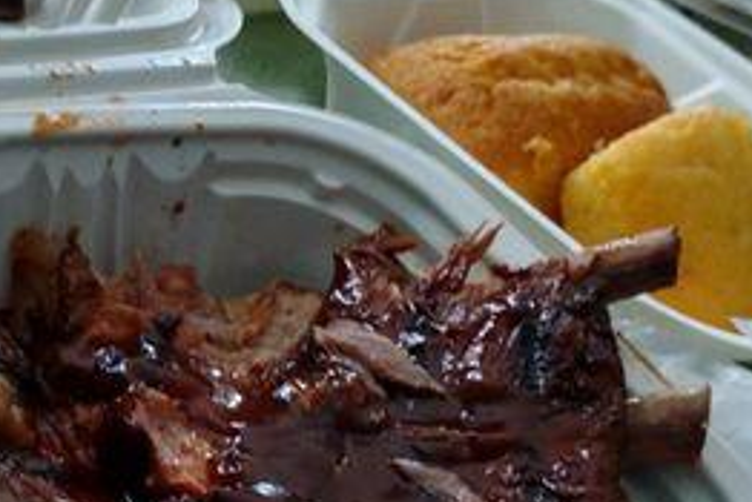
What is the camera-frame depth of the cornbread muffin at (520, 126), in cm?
59.1
